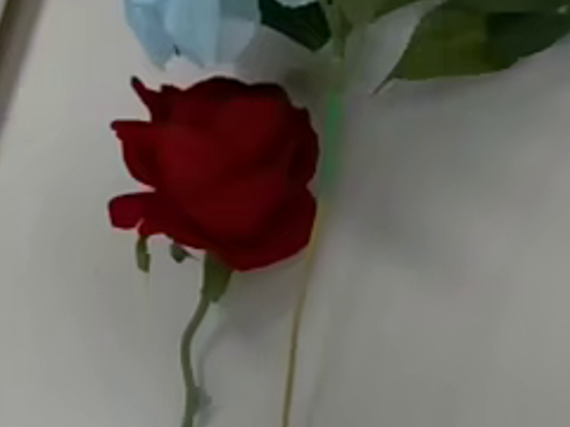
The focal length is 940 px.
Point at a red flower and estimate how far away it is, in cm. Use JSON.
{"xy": [238, 176], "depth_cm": 37.3}
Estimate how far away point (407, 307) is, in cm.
34.7
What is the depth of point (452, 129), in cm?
34.4
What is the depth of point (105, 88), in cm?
53.2
